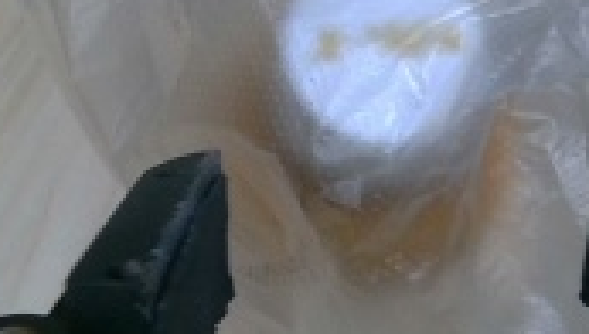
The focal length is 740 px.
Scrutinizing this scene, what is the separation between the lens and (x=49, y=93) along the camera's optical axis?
0.919ft

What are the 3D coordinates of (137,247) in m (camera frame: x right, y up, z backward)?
(-0.016, -0.008, -0.078)

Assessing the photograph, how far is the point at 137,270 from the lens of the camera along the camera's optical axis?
0.241 feet

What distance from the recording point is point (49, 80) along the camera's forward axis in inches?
11.09

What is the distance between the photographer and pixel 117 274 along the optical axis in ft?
0.241

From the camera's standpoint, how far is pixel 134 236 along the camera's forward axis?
0.263 feet

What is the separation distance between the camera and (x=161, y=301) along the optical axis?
0.073 meters

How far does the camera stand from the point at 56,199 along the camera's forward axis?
0.269 metres

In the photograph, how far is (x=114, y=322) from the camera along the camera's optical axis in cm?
7.1

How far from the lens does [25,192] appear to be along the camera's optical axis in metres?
0.270
